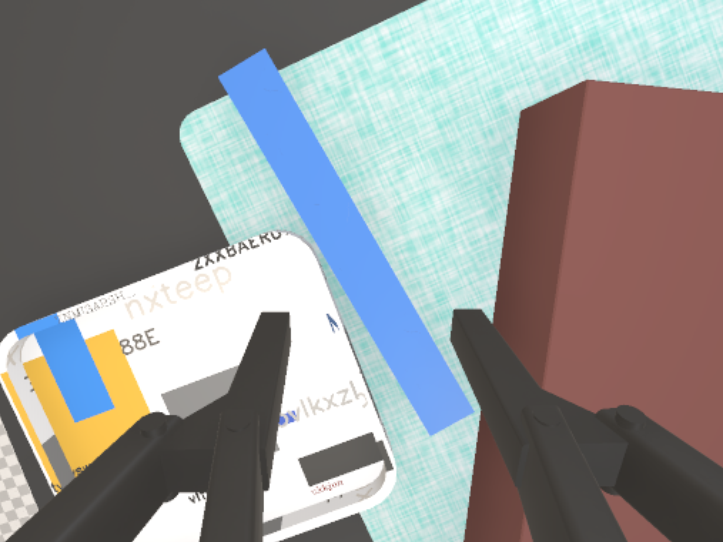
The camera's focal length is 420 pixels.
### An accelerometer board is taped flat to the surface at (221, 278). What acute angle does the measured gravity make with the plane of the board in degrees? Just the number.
90

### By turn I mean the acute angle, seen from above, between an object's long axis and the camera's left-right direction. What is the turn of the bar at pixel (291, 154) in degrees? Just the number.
60

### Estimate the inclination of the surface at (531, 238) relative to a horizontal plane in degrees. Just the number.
90

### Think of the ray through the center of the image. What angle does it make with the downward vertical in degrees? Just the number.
10

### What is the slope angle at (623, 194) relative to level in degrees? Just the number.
0

